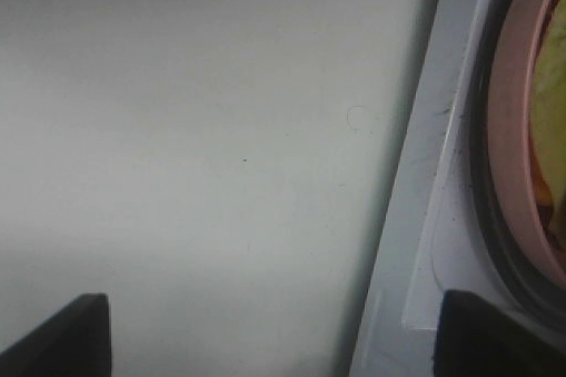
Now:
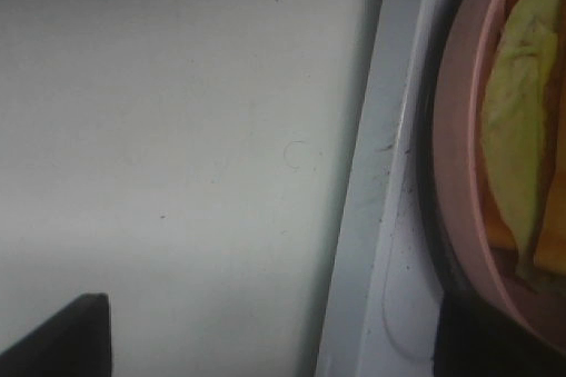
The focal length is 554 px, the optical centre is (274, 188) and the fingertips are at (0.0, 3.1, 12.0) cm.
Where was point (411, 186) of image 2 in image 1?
[462, 148]
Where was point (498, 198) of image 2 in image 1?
[540, 159]
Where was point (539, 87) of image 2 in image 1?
out of view
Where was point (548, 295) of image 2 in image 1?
out of view
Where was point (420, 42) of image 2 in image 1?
[479, 21]
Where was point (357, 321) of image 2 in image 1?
[408, 260]
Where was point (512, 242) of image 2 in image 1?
[548, 199]
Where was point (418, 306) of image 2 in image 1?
[460, 253]
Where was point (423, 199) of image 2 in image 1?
[472, 160]
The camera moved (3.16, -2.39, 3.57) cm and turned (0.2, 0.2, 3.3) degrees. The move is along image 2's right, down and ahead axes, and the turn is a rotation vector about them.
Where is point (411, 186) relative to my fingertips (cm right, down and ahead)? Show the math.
Same point in image 1: (462, 148)
Lens distortion: small
Corrected for the turn = (462, 148) rotated by (-0.2, -0.2, -3.3) degrees = (457, 139)
Shift in y = 139 - 186 = -47 px
Pixels from centre = 139 - 188 = -49 px
Depth = (focal length * move down - pixels from centre * move ahead) / shift = (554 * (-2.39) - (-49) * 3.57) / (-47) = (-1324.06 - (-174.93)) / (-47) = -1149.13 / (-47) = 24.4 cm
Right of the camera = (x - centre x) * depth / focal length = (411 - 274) * 24.4 / 554 = 6.0 cm
Down from the camera = (y - centre y) * depth / focal length = (186 - 188) * 24.4 / 554 = -0.1 cm
From the fingertips = (right, down, depth) - fingertips = (6.0, -0.1, 24.4) - (0.0, 3.1, 12.0) = (6.0, -3.2, 12.4) cm
Is that point where the fingertips would close? no
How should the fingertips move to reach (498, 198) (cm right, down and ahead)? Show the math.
Same point in image 1: (540, 159)
Lens distortion: small
Corrected for the turn = (540, 159) rotated by (-0.2, -0.2, -3.3) degrees = (536, 146)
Shift in y = 146 - 198 = -52 px
Pixels from centre = 146 - 188 = -42 px
Depth = (focal length * move down - pixels from centre * move ahead) / shift = (554 * (-2.39) - (-42) * 3.57) / (-52) = (-1324.06 - (-149.94)) / (-52) = -1174.12 / (-52) = 22.6 cm
Right of the camera = (x - centre x) * depth / focal length = (498 - 274) * 22.6 / 554 = 9.1 cm
Down from the camera = (y - centre y) * depth / focal length = (198 - 188) * 22.6 / 554 = 0.4 cm
From the fingertips = (right, down, depth) - fingertips = (9.1, 0.4, 22.6) - (0.0, 3.1, 12.0) = (9.1, -2.7, 10.6) cm
Is that point where the fingertips would close? no
